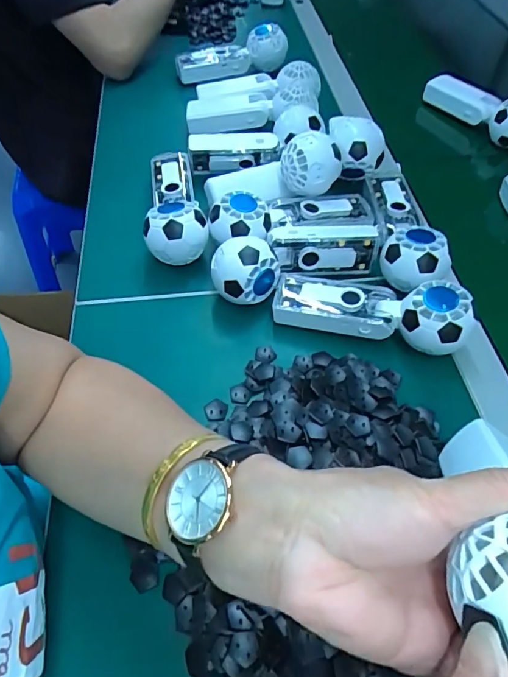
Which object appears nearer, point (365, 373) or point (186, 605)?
point (186, 605)

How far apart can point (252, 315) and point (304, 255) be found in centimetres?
7.9

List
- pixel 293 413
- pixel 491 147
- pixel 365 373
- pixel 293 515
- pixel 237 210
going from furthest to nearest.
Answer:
1. pixel 491 147
2. pixel 237 210
3. pixel 365 373
4. pixel 293 413
5. pixel 293 515

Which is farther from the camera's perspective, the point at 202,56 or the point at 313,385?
the point at 202,56

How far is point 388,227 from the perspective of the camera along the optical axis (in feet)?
1.50

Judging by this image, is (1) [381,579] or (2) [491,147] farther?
(2) [491,147]

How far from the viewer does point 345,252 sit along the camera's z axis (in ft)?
1.45

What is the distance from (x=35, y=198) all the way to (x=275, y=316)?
84.8cm

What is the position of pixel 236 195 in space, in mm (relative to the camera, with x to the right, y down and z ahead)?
(-18, -141, 439)

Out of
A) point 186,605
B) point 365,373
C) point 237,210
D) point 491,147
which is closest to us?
point 186,605

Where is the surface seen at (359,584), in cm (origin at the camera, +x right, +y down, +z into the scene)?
(4.1, 9.4, 17.3)

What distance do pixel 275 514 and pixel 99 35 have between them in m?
0.70

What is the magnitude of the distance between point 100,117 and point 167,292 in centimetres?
48.6

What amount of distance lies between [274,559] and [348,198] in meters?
0.40

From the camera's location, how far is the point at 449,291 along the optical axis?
38.0 cm

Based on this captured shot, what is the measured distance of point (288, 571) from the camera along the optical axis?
173 millimetres

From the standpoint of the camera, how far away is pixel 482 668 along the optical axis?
150mm

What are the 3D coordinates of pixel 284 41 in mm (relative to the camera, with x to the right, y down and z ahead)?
(47, -451, 673)

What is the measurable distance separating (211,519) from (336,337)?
0.856ft

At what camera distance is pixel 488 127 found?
622 millimetres

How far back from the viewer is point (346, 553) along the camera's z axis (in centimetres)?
17.0

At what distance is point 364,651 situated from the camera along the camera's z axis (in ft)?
0.57

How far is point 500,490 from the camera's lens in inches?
6.98
